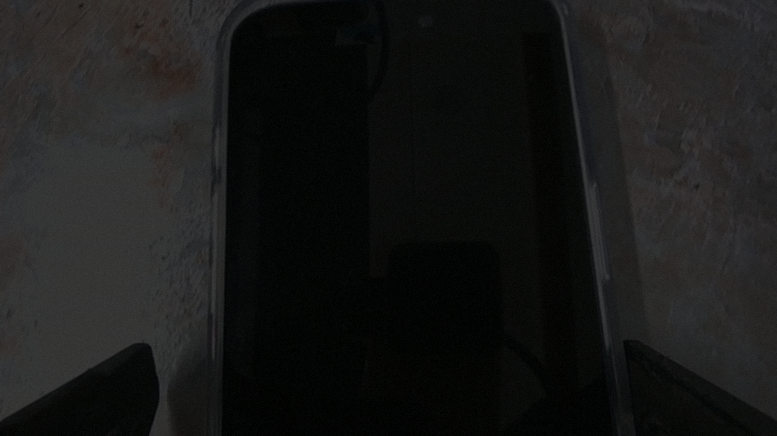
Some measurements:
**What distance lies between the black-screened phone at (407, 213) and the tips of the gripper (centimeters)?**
Estimated at 3.0 cm.

